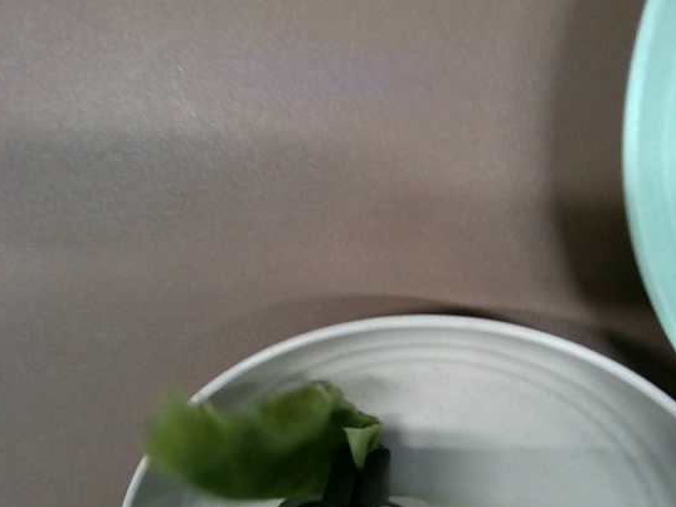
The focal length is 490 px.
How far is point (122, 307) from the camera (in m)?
0.16
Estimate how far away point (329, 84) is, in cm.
13.4
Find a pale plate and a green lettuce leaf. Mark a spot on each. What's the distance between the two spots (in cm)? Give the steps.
Pale plate: at (553, 415), depth: about 14.6 cm
Green lettuce leaf: at (244, 443), depth: about 13.2 cm
Gap across the image: about 8.8 cm
Depth gap = 14.6 - 13.2 = 1.4 cm
Straight-line distance = sqrt(gap across the image^2 + depth gap^2) = sqrt(8.8^2 + 1.4^2) = 8.9 cm
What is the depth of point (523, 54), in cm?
12.7
